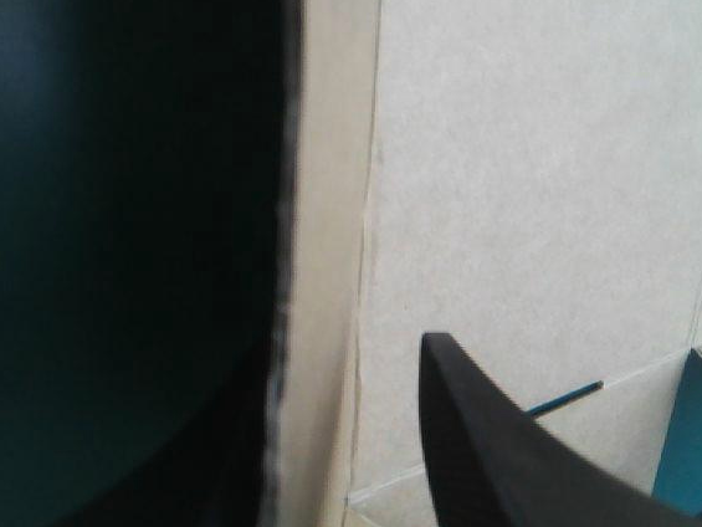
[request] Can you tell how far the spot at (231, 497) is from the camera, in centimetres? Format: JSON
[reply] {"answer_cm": 7.2}
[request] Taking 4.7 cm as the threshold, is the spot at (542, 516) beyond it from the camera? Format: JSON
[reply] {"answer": true}
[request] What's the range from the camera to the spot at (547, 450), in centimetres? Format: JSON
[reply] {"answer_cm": 7.9}
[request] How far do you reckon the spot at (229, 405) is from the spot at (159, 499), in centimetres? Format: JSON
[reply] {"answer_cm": 2.3}
